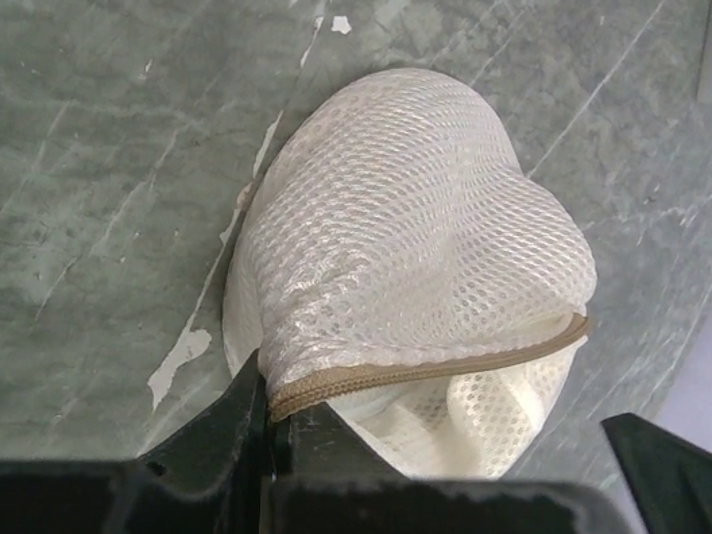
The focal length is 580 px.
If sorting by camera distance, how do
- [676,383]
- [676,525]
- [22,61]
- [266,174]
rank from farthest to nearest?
1. [676,383]
2. [676,525]
3. [266,174]
4. [22,61]

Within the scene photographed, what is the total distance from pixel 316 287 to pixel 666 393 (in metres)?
0.610

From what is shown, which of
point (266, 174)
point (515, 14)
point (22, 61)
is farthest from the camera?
point (515, 14)

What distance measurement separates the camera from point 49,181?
15.7cm

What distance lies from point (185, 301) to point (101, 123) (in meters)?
0.066

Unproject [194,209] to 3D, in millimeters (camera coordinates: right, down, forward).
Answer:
(-54, -19, 191)

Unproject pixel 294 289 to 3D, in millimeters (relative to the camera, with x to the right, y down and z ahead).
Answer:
(-16, 6, 153)

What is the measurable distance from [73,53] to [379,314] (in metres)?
0.108

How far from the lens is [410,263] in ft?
0.584

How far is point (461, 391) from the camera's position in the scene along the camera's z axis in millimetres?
193

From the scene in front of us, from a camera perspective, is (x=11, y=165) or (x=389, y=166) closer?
(x=11, y=165)

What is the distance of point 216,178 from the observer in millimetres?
193

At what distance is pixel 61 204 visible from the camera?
6.33 inches

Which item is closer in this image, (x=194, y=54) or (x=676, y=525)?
(x=194, y=54)

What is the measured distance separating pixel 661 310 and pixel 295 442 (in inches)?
20.82

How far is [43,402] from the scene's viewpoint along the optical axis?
17.4 cm

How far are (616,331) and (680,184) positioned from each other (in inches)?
4.76

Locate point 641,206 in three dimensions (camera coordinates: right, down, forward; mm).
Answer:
(200, -42, 430)

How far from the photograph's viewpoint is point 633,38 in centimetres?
34.5

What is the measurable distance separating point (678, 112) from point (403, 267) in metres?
0.336

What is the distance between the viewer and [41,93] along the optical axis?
0.489ft

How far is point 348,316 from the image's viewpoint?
15.0 cm
